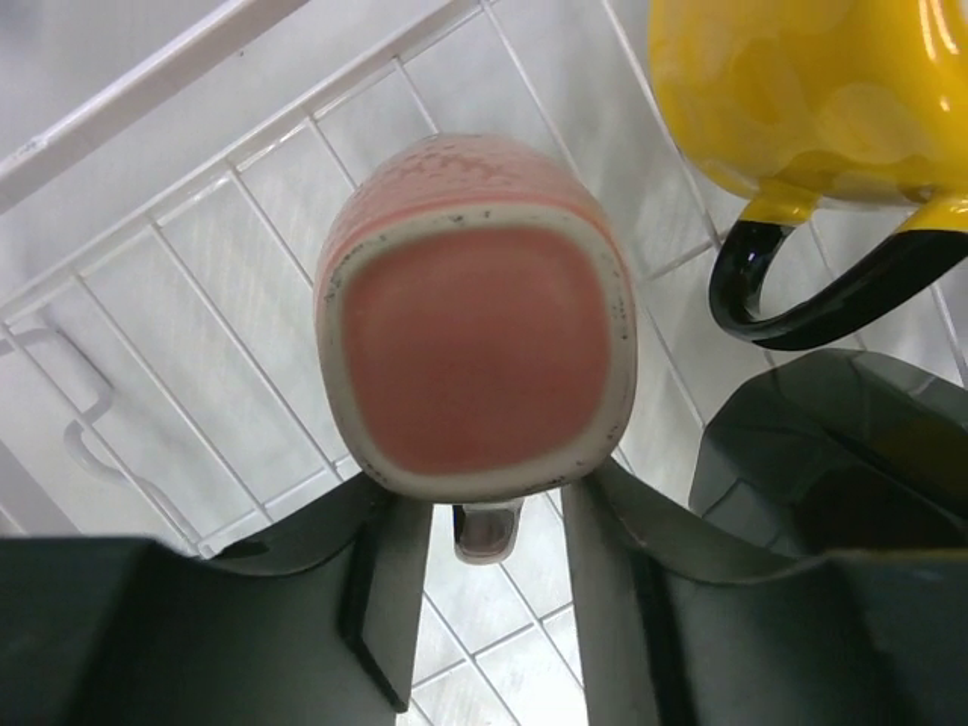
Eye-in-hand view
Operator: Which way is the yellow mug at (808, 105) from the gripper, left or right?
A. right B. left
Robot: A.
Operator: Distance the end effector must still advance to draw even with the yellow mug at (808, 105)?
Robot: 1.5 centimetres.
